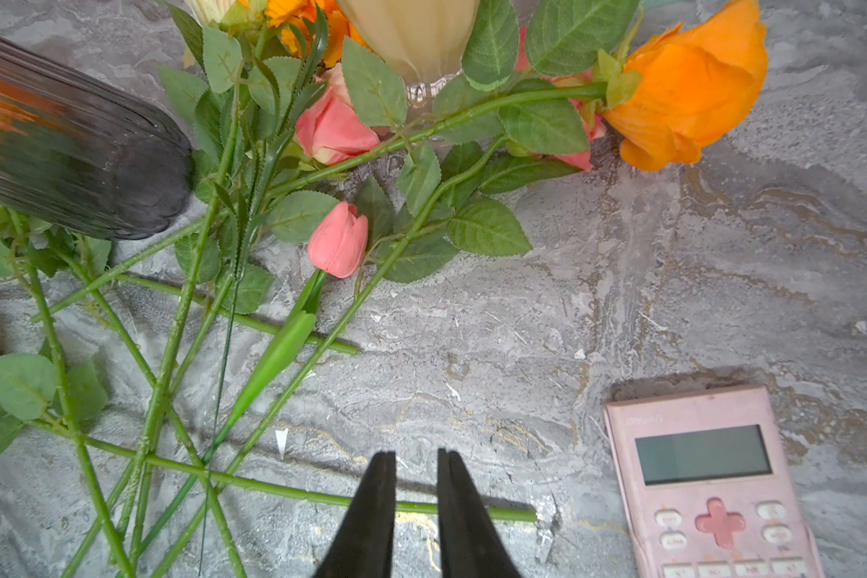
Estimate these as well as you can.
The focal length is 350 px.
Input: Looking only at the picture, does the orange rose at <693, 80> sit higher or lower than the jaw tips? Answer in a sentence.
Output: The orange rose at <693, 80> is higher in the picture.
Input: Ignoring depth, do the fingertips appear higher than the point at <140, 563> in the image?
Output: Yes.
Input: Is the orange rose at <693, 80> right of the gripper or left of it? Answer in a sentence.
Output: To bring the tool in line with the orange rose at <693, 80>, nudge it right.
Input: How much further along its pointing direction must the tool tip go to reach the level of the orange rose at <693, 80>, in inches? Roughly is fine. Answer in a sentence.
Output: In the pointing direction, the distance still to close between the jaws and the orange rose at <693, 80> is 5 inches.
